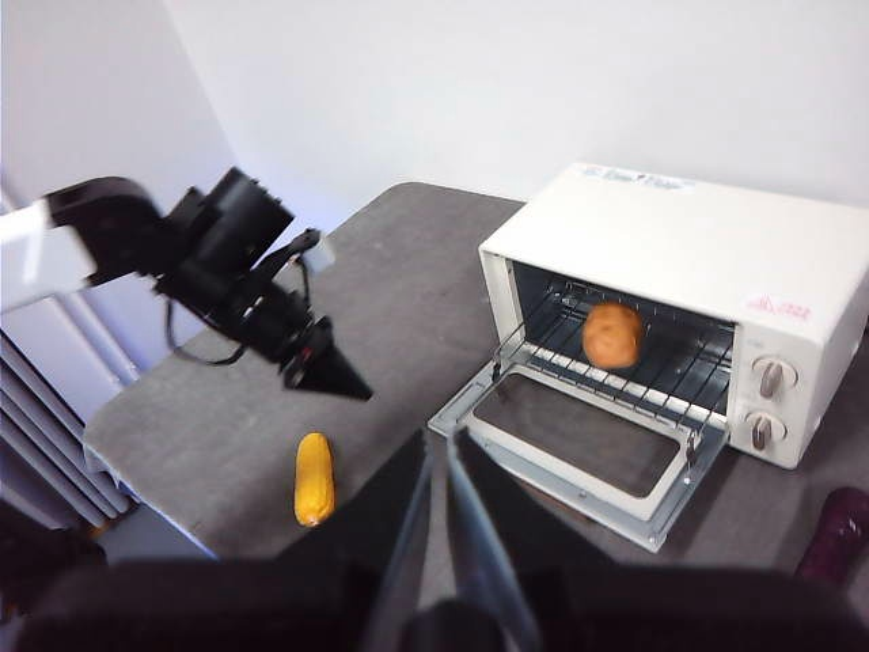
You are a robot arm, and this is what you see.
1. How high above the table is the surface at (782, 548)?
About 0.0 cm
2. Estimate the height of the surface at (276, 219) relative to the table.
About 34.9 cm
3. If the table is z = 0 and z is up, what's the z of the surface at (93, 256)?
About 38.4 cm
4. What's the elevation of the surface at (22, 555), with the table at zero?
About 16.2 cm
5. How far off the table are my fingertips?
About 49.2 cm
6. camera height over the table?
About 59.8 cm
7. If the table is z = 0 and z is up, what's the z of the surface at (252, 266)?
About 31.7 cm
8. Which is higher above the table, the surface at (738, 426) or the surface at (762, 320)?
The surface at (762, 320)
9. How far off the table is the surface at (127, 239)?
About 38.5 cm
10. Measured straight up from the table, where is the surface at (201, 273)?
About 33.7 cm
